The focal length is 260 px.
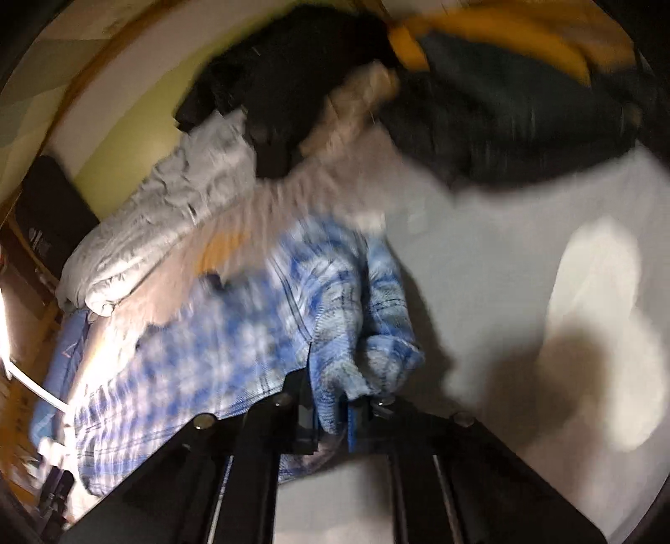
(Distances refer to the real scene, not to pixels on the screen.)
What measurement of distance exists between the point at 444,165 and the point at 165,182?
975mm

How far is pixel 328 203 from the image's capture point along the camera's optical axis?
0.338 meters

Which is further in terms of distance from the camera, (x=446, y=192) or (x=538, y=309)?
(x=446, y=192)

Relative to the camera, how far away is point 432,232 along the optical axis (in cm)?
20.2

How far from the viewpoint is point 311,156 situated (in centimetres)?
53.1

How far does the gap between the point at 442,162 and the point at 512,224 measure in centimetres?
8.0

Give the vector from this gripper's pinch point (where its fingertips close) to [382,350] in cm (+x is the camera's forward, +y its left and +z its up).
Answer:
(-1.1, -2.2, 0.5)

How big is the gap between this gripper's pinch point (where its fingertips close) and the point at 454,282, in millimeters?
94

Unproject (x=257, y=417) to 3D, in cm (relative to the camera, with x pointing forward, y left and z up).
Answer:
(7.2, 2.5, -4.3)

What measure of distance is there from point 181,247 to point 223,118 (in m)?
0.436

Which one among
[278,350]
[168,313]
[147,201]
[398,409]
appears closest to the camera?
[398,409]

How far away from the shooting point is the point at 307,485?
119 mm

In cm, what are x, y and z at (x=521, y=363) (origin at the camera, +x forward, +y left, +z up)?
(10.4, -9.9, -4.1)

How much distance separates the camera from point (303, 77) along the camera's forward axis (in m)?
0.442

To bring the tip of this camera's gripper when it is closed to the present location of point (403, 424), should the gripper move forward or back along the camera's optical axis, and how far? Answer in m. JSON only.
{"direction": "back", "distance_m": 0.058}

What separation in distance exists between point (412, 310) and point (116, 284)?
858mm

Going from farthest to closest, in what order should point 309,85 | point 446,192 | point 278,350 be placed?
1. point 309,85
2. point 446,192
3. point 278,350

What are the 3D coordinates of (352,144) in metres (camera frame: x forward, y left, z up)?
(0.475, -0.037, 0.288)

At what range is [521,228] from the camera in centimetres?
15.5

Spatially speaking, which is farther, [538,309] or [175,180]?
[175,180]

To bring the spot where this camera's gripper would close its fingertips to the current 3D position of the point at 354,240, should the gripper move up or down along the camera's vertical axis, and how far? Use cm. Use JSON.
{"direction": "up", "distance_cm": 7.0}

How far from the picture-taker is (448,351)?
13.2cm

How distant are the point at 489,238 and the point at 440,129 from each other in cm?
11.0

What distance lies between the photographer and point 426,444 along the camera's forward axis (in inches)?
2.38

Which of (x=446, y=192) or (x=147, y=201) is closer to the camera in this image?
(x=446, y=192)

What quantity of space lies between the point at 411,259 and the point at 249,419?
16.2 centimetres

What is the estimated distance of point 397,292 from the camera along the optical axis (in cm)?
14.9
